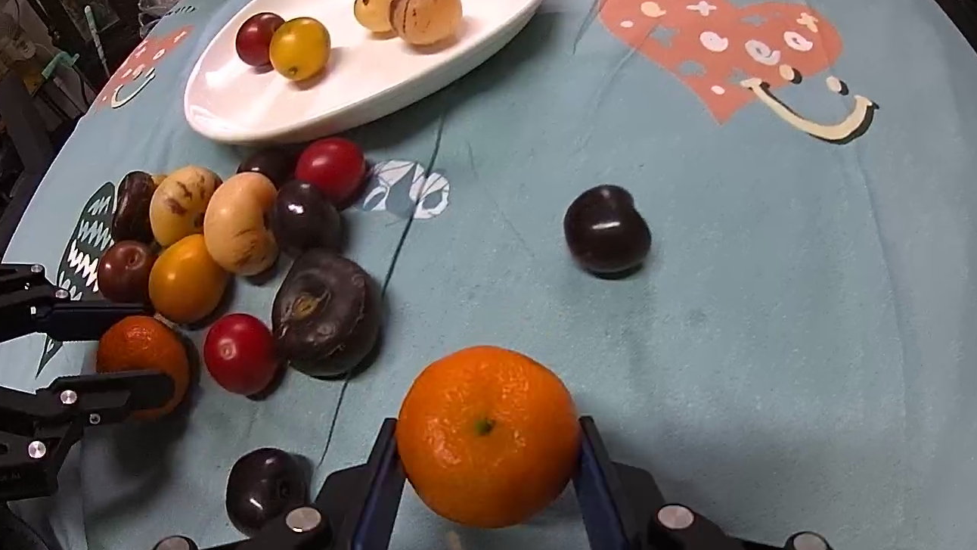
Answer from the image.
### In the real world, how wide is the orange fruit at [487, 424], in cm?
4.1 centimetres.

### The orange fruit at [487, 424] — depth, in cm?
9.5 centimetres.

